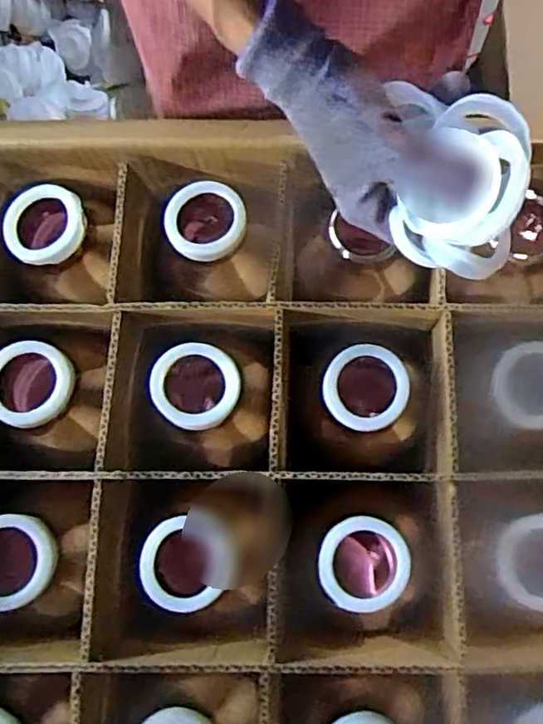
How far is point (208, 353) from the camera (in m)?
0.397
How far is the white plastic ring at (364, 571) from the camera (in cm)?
38.7
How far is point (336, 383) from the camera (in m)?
0.404
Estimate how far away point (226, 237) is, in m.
0.430
